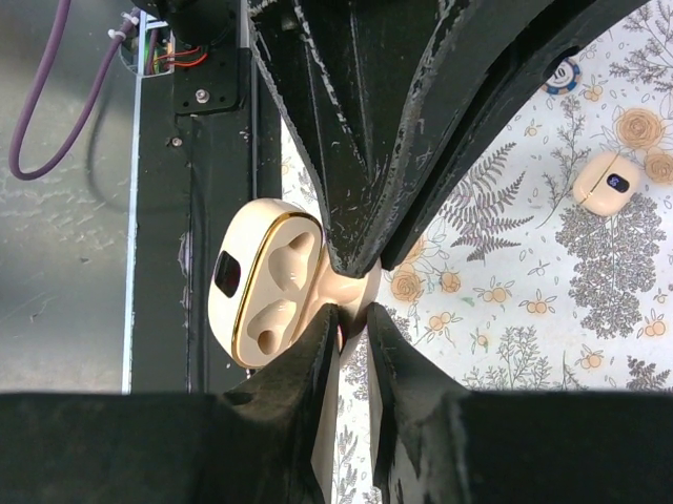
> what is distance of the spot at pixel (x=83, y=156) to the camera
Approx. 49.9 cm
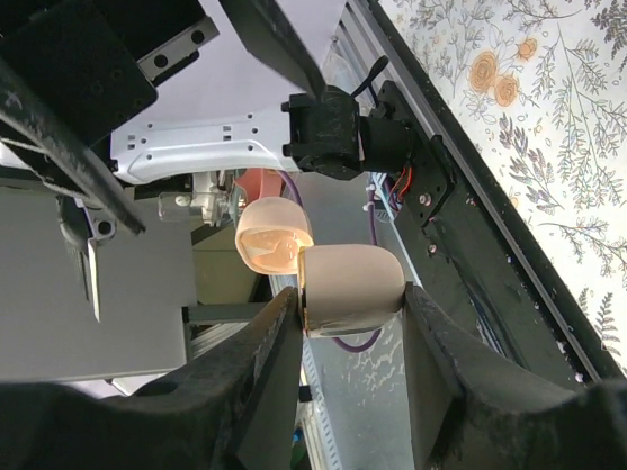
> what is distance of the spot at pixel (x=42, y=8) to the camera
Approx. 19.7 cm
